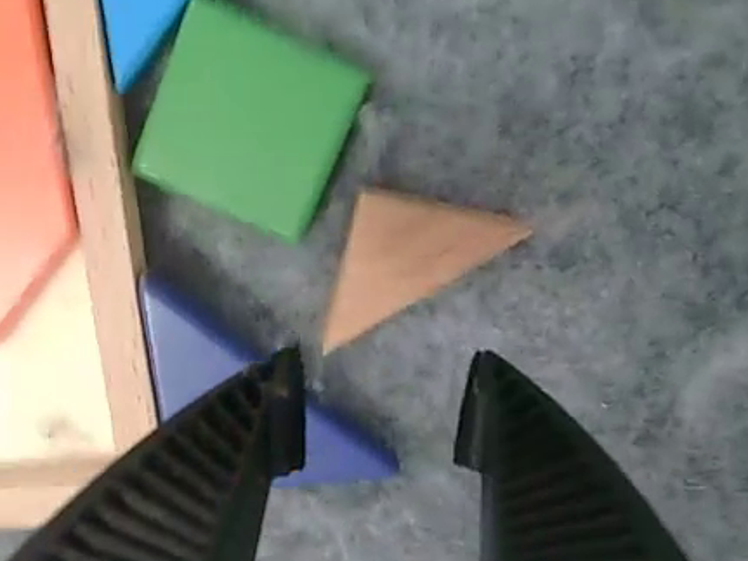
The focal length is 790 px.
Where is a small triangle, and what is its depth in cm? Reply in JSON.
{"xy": [410, 259], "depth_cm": 15.8}
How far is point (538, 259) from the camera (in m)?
0.166
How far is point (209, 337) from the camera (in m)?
0.161
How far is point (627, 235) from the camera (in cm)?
16.4
